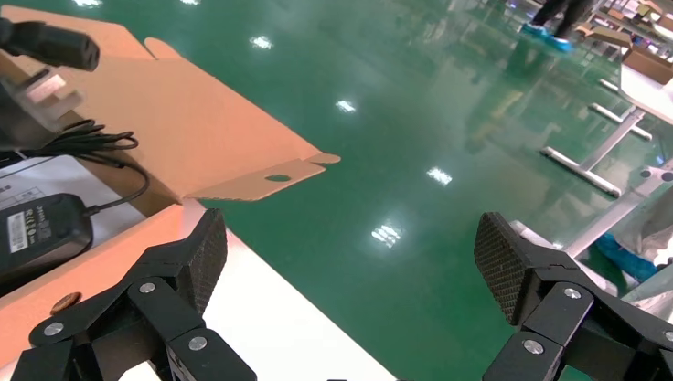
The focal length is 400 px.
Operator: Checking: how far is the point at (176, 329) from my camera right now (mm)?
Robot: 83 millimetres
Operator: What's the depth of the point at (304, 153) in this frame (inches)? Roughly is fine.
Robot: 17 inches
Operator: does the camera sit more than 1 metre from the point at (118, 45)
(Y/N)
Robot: N
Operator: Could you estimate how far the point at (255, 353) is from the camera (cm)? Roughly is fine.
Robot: 29 centimetres
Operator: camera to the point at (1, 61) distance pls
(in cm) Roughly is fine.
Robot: 32 centimetres
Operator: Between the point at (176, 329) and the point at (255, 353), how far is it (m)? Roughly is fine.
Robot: 0.23 metres
